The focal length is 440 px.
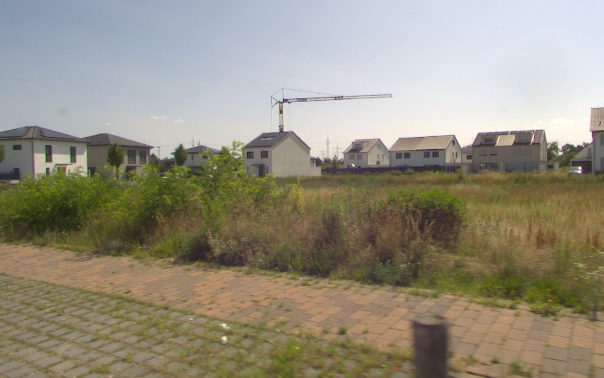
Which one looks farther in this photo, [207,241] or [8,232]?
[8,232]

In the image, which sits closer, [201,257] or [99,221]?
[201,257]

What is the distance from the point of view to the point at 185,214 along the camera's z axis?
8.98m

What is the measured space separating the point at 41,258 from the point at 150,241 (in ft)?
5.78

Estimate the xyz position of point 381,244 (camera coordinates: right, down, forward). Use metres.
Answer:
(1.07, 0.72, 5.93)

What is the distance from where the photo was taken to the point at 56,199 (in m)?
11.1

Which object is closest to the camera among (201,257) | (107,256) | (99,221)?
(201,257)

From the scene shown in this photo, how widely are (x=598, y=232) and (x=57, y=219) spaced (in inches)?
492

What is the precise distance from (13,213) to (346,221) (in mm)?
9157

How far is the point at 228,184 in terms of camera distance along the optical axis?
33.7 ft

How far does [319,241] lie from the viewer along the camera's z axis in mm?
6711

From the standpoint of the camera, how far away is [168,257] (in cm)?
765

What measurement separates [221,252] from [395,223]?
2.66 metres

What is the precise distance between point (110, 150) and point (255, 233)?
62.3 meters

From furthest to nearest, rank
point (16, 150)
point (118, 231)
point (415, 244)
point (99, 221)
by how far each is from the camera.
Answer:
point (16, 150), point (99, 221), point (118, 231), point (415, 244)

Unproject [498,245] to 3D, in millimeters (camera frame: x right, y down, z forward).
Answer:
(2789, 766, 6115)

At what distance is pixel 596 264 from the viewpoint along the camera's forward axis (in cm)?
507

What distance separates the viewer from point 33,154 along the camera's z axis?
205 ft

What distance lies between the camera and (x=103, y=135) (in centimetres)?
8114

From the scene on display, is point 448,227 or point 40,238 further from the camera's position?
point 40,238

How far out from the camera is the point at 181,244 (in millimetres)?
7894

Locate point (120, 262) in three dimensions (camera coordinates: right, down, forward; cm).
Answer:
(-290, 112, 746)

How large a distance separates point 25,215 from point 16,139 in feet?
201
